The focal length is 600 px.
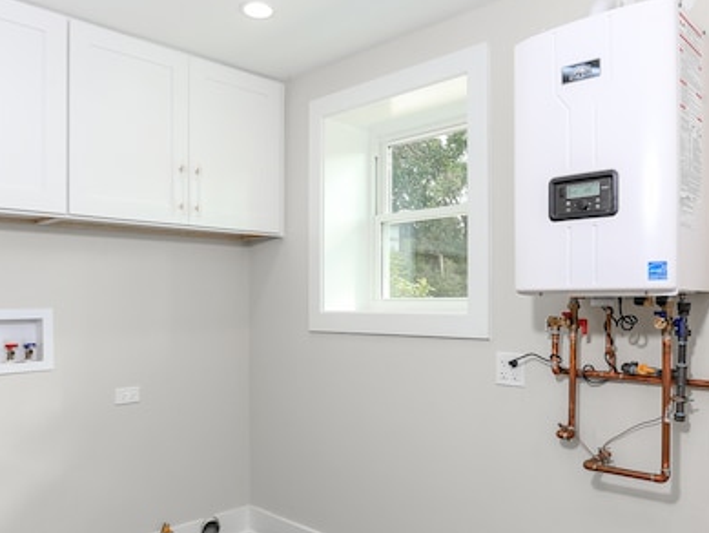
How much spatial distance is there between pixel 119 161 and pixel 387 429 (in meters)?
1.65

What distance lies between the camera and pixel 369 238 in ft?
10.5

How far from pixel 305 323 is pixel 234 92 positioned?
1.20 metres

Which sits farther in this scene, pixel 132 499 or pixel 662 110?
pixel 132 499

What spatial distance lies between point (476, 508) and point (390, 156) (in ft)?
5.94

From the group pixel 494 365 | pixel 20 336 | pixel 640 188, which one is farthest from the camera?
pixel 20 336

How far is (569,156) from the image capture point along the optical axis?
5.51 ft

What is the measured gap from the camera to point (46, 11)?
2527 millimetres

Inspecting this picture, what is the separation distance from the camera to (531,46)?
180cm

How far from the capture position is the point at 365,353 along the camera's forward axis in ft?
9.22

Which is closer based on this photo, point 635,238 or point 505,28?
point 635,238

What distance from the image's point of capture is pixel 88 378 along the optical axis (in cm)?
287

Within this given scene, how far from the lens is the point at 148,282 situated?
308cm

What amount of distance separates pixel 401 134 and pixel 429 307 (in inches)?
36.2

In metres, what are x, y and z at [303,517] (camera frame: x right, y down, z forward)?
(-0.26, 1.31, 3.06)

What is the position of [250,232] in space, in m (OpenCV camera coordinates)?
(-0.52, -0.17, 3.13)

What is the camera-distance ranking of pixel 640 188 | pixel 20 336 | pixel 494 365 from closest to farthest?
pixel 640 188 → pixel 494 365 → pixel 20 336

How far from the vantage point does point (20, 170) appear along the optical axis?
2423 mm

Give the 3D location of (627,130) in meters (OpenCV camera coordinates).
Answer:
(0.73, -0.36, 1.57)

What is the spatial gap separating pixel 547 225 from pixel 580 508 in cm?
104

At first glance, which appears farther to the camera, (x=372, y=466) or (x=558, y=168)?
(x=372, y=466)

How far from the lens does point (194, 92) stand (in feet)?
9.65

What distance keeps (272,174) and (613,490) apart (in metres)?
2.21
